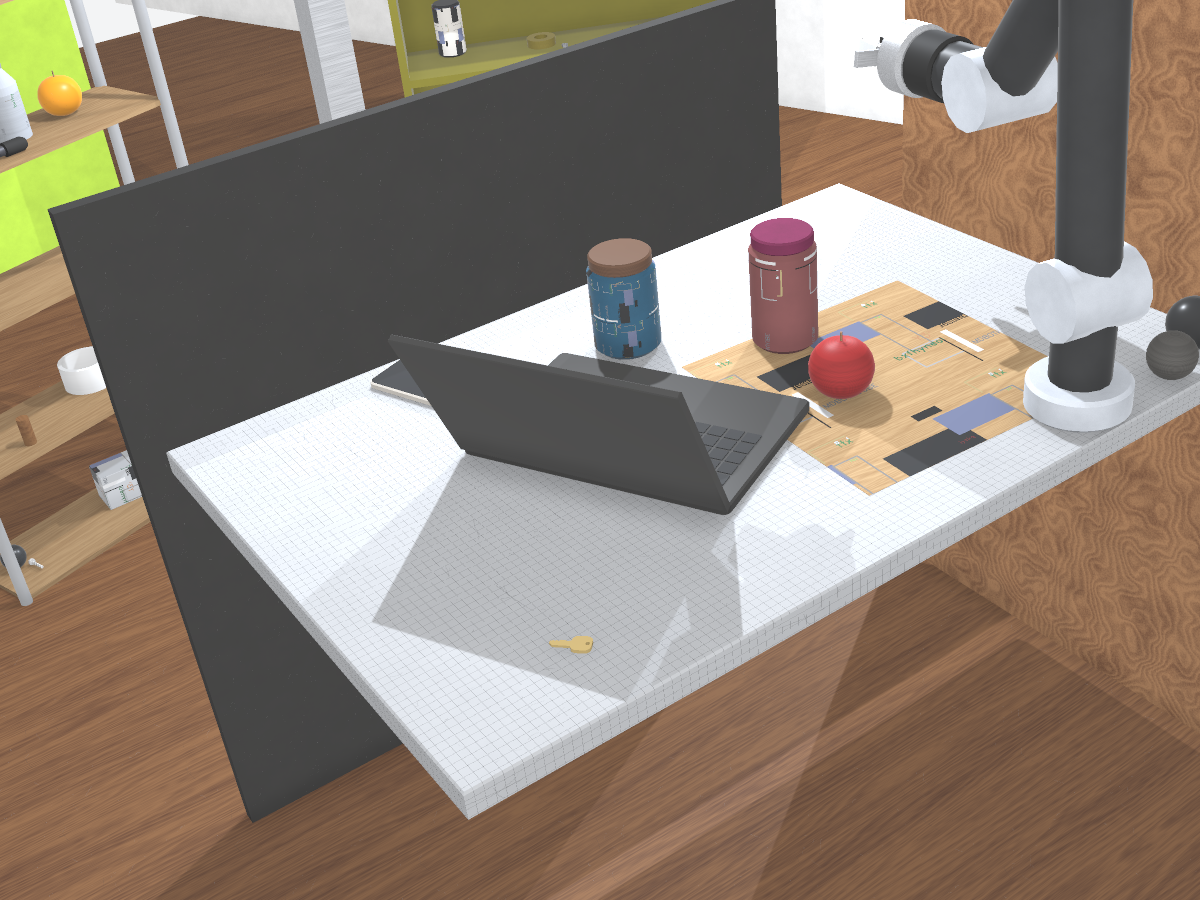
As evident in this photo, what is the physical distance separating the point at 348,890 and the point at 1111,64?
1363 millimetres

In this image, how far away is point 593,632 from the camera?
124.5cm

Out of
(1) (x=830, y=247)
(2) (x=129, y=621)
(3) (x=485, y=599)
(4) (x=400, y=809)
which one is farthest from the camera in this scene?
(2) (x=129, y=621)

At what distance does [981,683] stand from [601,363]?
2.859ft

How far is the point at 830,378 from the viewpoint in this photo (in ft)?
4.87

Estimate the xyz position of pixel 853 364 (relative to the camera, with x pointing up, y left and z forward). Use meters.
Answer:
(0.087, -0.258, 1.478)

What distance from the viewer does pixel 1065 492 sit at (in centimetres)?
203.4

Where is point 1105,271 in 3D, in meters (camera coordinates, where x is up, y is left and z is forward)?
(0.166, -0.470, 1.352)

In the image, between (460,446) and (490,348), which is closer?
(460,446)

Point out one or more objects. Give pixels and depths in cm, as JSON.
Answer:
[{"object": "jar", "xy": [623, 298], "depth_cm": 158.4}]

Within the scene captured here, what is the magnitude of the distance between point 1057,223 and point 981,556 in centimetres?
97.4

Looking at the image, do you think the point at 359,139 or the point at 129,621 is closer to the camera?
the point at 359,139

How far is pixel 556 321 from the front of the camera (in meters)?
1.73

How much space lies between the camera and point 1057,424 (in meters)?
1.43

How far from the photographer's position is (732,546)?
1.33 meters

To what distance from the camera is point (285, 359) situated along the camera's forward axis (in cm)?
175.7

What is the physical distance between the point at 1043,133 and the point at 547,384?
0.87 meters

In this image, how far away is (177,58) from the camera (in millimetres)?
5103
